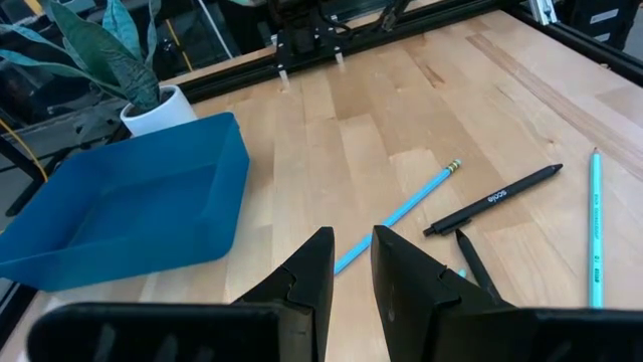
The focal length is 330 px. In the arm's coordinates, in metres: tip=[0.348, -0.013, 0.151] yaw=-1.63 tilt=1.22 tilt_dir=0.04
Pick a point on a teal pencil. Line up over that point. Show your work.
Teal pencil: pixel (402, 211)
Going straight down, the gripper lands: below the image
Gap right in the image: about 0.025 m
Gap up in the image: about 0.149 m
Image right, in the arm's axes = (cos(yaw), sin(yaw)) = (cos(-1.63), sin(-1.63)) = (-0.059, -0.998)
Image up, in the arm's axes = (-sin(yaw), cos(yaw)) = (0.998, -0.059)
Move = gap right * image right + gap up * image up = 0.025 * (-0.059, -0.998) + 0.149 * (0.998, -0.059) = (0.147, -0.034) m
Target = tip + move = (0.348, -0.013) + (0.147, -0.034) = (0.495, -0.047) m
Distance to move = sqrt(0.147^2 + (-0.034)^2) = 0.151 m
Lined up before moving (within 0.02 m)? 0.151 >= 0.02, so no
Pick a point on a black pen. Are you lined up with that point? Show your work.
Black pen: pixel (492, 199)
Going straight down, the gripper lands: below the image
Gap right in the image: about 0.104 m
Gap up in the image: about 0.138 m
Image right, in the arm's axes = (cos(yaw), sin(yaw)) = (cos(-1.63), sin(-1.63)) = (-0.059, -0.998)
Image up, in the arm's axes = (-sin(yaw), cos(yaw)) = (0.998, -0.059)
Move = gap right * image right + gap up * image up = 0.104 * (-0.059, -0.998) + 0.138 * (0.998, -0.059) = (0.132, -0.112) m
Target = tip + move = (0.348, -0.013) + (0.132, -0.112) = (0.480, -0.125) m
Distance to move = sqrt(0.132^2 + (-0.112)^2) = 0.173 m
Lined up (within 0.02 m)? 0.173 >= 0.02, so no
